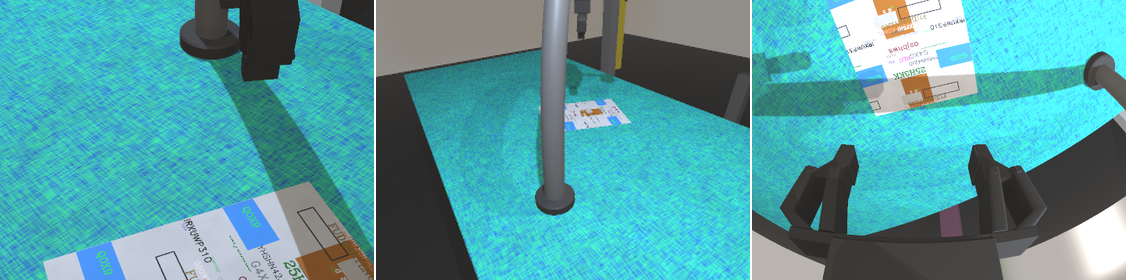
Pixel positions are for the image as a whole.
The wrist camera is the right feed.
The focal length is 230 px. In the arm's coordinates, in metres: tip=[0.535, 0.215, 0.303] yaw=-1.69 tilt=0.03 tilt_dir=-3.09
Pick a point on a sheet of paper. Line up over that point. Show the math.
Sheet of paper: at (903, 23)
Where the gripper would land: (912, 33)
Offset right in the picture ≈ -0.015 m
Offset up in the picture ≈ 0.017 m
Picture right, in the arm's axes = (cos(yaw), sin(yaw)) = (cos(-1.69), sin(-1.69)) = (-0.119, -0.993)
Picture up, in the arm's axes = (-sin(yaw), cos(yaw)) = (0.993, -0.119)
Move = offset right × picture right + offset up × picture up = -0.015 × (-0.119, -0.993) + 0.017 × (0.993, -0.119) = (0.019, 0.013) m
Goal = tip + move = (0.535, 0.215) + (0.019, 0.013) = (0.554, 0.228) m
Length of the move = √(0.019² + 0.013²) = 0.023 m
Already lined up (within 0.02 m)? 0.023 ≥ 0.02, so no
